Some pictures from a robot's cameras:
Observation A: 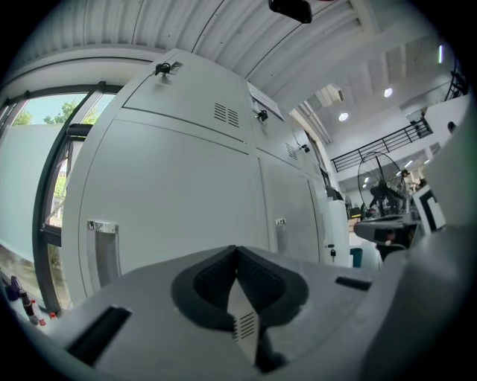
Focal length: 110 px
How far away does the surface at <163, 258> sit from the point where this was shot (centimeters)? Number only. 10.6
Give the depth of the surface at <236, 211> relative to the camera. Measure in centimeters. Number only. 18.3
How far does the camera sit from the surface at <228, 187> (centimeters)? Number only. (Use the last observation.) 18.7
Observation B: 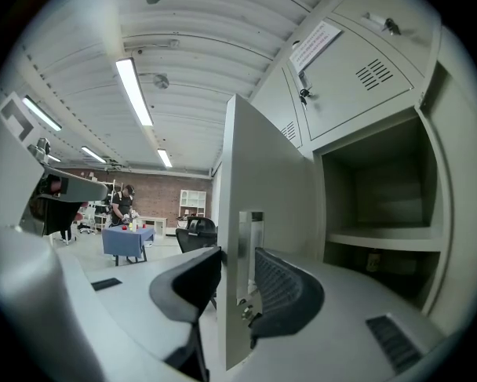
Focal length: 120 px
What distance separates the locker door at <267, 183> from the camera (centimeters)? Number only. 13.7
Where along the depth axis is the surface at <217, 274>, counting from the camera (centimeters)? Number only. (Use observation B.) 9.6
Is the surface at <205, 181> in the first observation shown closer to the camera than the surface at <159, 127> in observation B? Yes.
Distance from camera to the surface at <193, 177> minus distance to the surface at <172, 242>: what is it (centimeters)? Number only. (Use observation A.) 4.0
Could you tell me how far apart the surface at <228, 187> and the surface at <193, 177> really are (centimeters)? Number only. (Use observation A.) 5.8
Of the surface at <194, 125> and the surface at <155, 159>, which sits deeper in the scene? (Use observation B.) surface at <155, 159>
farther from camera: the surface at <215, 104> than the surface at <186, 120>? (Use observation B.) No.
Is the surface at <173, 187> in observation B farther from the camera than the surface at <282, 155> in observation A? Yes.
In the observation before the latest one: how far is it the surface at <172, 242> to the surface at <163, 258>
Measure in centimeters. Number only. 2.1
